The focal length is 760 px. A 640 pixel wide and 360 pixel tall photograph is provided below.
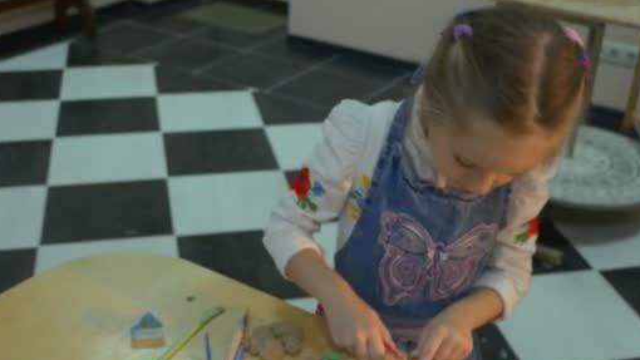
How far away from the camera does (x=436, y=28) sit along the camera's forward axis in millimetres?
2974

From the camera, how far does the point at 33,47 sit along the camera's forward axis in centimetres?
316

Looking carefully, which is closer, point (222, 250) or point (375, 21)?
point (222, 250)

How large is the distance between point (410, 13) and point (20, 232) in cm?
174

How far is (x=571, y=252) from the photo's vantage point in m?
1.93

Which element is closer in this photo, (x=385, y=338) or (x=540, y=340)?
(x=385, y=338)

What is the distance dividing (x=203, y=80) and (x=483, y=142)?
227 cm

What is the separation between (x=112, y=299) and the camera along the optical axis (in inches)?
32.6

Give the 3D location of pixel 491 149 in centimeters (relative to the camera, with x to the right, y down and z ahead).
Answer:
(17, -3, 74)

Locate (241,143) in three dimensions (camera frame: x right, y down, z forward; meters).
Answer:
(-0.25, -0.11, 2.41)

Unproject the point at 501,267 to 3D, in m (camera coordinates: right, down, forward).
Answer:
(0.22, 0.11, 0.94)

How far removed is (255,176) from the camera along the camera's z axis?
7.27 ft

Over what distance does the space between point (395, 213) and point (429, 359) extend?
0.19m

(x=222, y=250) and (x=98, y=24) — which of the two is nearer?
(x=222, y=250)

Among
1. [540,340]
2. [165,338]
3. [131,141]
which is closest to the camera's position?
[165,338]

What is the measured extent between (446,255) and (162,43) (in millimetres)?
2612

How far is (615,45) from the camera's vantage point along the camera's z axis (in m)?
2.61

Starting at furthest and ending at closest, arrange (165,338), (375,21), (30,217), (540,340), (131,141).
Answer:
(375,21) > (131,141) > (30,217) > (540,340) > (165,338)

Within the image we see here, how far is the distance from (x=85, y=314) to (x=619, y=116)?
2.34 meters

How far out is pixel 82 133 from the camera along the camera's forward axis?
2.43 metres

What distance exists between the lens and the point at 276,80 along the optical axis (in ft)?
9.65

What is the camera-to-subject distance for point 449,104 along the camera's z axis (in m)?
0.74

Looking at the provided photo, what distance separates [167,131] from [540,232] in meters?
1.21
